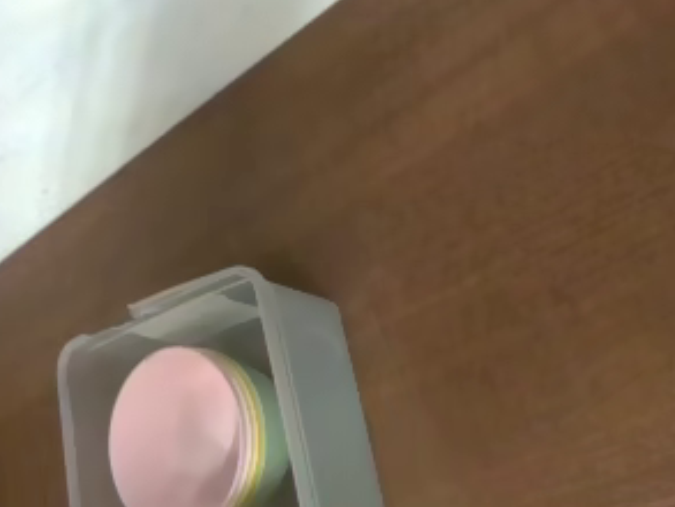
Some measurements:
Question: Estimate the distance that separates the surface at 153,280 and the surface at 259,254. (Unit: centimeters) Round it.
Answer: 11cm

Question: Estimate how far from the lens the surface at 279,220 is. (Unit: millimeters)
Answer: 556mm

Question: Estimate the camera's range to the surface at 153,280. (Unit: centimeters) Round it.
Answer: 62cm

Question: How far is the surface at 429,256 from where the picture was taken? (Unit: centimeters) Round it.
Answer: 48cm

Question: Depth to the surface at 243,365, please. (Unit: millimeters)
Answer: 524mm

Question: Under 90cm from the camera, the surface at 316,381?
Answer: Yes

